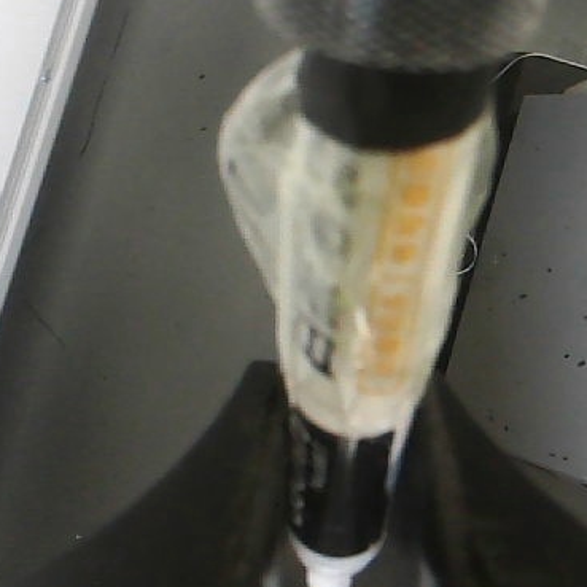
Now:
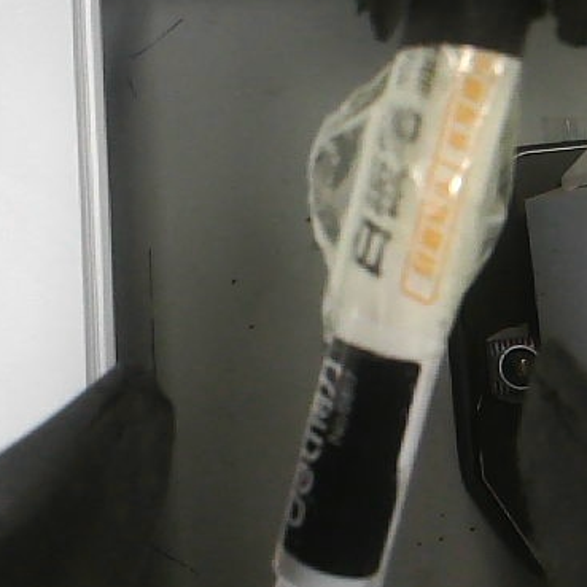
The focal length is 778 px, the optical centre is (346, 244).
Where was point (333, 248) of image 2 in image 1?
moved
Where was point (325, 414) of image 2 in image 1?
moved
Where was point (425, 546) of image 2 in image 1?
hidden
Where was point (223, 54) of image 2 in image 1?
out of view
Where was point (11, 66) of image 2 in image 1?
out of view
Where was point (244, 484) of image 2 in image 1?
[139, 278]
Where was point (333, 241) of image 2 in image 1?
moved
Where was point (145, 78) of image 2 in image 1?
out of view
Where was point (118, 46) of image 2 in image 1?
out of view
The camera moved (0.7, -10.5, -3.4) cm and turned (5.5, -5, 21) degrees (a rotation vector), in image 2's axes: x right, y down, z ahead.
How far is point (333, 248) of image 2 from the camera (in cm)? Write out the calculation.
Same point in image 1: it moved, so can't triangulate
Depth by eye ~ 10.7 cm
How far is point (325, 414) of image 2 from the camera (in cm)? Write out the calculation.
Same point in image 1: it moved, so can't triangulate
Depth by eye ~ 10.0 cm
